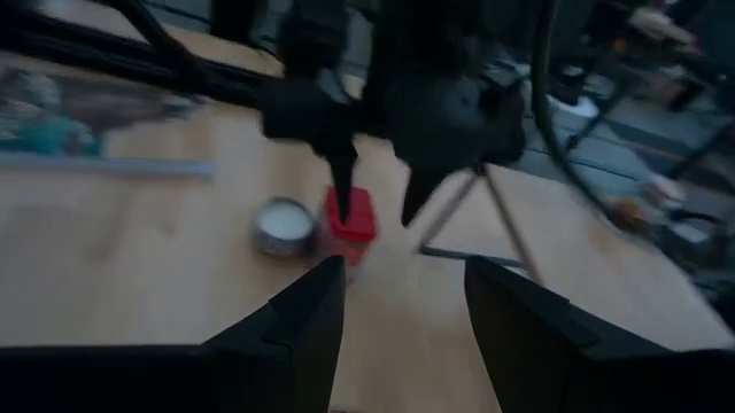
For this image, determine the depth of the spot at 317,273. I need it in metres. 0.091
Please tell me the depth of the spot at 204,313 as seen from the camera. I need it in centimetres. 32.0
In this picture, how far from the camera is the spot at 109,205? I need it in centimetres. 35.8
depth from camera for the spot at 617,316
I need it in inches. 11.3
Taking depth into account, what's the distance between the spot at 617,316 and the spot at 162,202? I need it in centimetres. 42.6
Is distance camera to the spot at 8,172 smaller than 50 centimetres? yes
